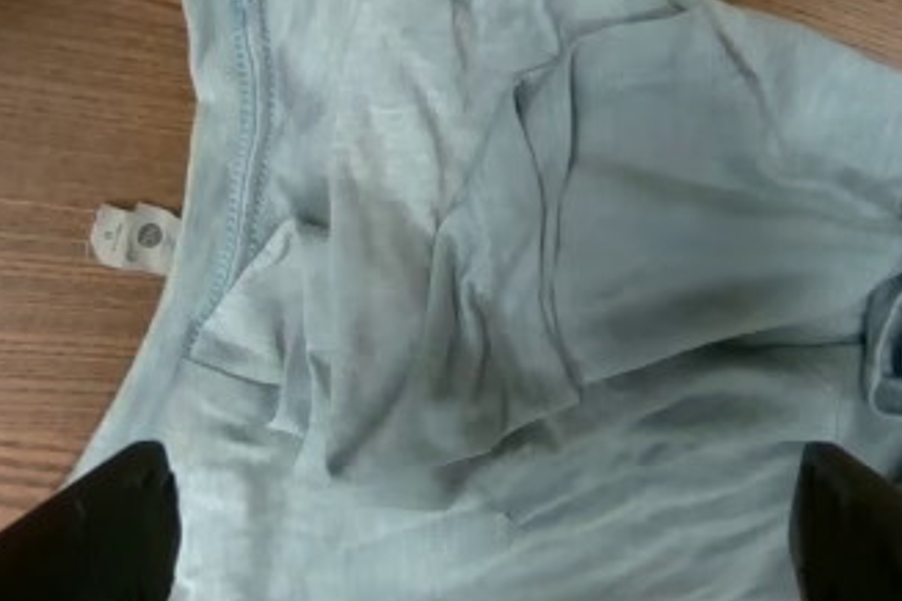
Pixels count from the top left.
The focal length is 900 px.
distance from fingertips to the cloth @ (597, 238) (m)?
0.181 m
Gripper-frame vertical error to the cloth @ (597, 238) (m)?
down 0.066 m
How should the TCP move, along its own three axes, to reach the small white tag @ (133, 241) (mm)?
left 95 mm, down 48 mm, forward 133 mm
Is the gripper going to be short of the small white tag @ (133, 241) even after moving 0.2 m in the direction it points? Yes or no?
no
